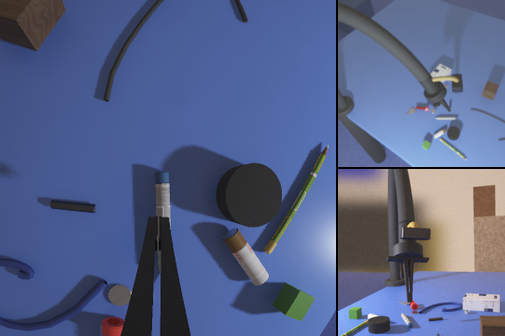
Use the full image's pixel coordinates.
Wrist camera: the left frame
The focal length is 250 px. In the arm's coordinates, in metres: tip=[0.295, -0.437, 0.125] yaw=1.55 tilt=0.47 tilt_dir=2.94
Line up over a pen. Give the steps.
Pen: pixel (162, 200)
Where the gripper would land: (152, 212)
Error right in the image ≈ 0.007 m
Error up in the image ≈ 0.010 m
Image right, in the arm's axes = (cos(yaw), sin(yaw)) = (cos(1.55), sin(1.55)) = (0.021, 1.000)
Image up, in the arm's axes = (-sin(yaw), cos(yaw)) = (-1.000, 0.021)
Move = error right · image right + error up · image up = 0.007 · (0.021, 1.000) + 0.010 · (-1.000, 0.021) = (-0.010, 0.007) m
New position = tip + move = (0.295, -0.437) + (-0.010, 0.007) = (0.285, -0.430) m
Distance to move = √((-0.010)² + 0.007²) = 0.012 m
Lined up before the move (within 0.02 m)? 0.012 < 0.02, so yes
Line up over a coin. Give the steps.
Coin: pixel (120, 295)
Where the gripper would land: (152, 212)
Error right in the image ≈ -0.024 m
Error up in the image ≈ -0.065 m
Image right, in the arm's axes = (cos(yaw), sin(yaw)) = (cos(1.55), sin(1.55)) = (0.021, 1.000)
Image up, in the arm's axes = (-sin(yaw), cos(yaw)) = (-1.000, 0.021)
Move = error right · image right + error up · image up = -0.024 · (0.021, 1.000) + (-0.065) · (-1.000, 0.021) = (0.064, -0.025) m
New position = tip + move = (0.295, -0.437) + (0.064, -0.025) = (0.359, -0.462) m
Distance to move = √(0.064² + (-0.025)²) = 0.069 m
Lined up before the move (within 0.02 m)? 0.069 ≥ 0.02, so no
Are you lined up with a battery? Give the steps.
Battery: pixel (245, 255)
Where the gripper would land: (152, 212)
Error right in the image ≈ 0.069 m
Error up in the image ≈ -0.032 m
Image right, in the arm's axes = (cos(yaw), sin(yaw)) = (cos(1.55), sin(1.55)) = (0.021, 1.000)
Image up, in the arm's axes = (-sin(yaw), cos(yaw)) = (-1.000, 0.021)
Move = error right · image right + error up · image up = 0.069 · (0.021, 1.000) + (-0.032) · (-1.000, 0.021) = (0.033, 0.068) m
New position = tip + move = (0.295, -0.437) + (0.033, 0.068) = (0.328, -0.369) m
Distance to move = √(0.033² + 0.068²) = 0.076 m
Lined up (within 0.02 m)? 0.076 ≥ 0.02, so no
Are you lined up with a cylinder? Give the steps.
Cylinder: pixel (249, 194)
Where the gripper would land: (152, 212)
Error right in the image ≈ 0.066 m
Error up in the image ≈ 0.014 m
Image right, in the arm's axes = (cos(yaw), sin(yaw)) = (cos(1.55), sin(1.55)) = (0.021, 1.000)
Image up, in the arm's axes = (-sin(yaw), cos(yaw)) = (-1.000, 0.021)
Move = error right · image right + error up · image up = 0.066 · (0.021, 1.000) + 0.014 · (-1.000, 0.021) = (-0.013, 0.066) m
New position = tip + move = (0.295, -0.437) + (-0.013, 0.066) = (0.282, -0.371) m
Distance to move = √((-0.013)² + 0.066²) = 0.067 m
Lined up (within 0.02 m)? 0.067 ≥ 0.02, so no
